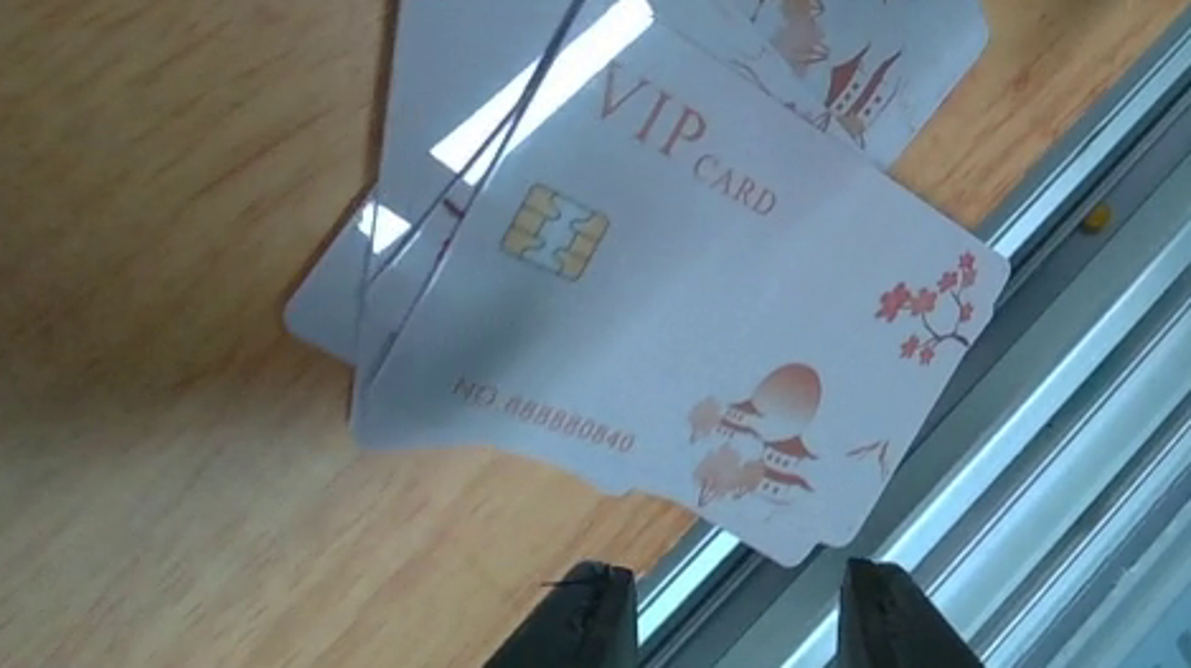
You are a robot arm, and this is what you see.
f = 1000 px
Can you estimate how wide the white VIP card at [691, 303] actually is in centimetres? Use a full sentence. Width-wise, the white VIP card at [691, 303] comes in at 5.4 cm.
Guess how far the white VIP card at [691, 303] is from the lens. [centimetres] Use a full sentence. The distance from the camera to the white VIP card at [691, 303] is 13.0 cm.
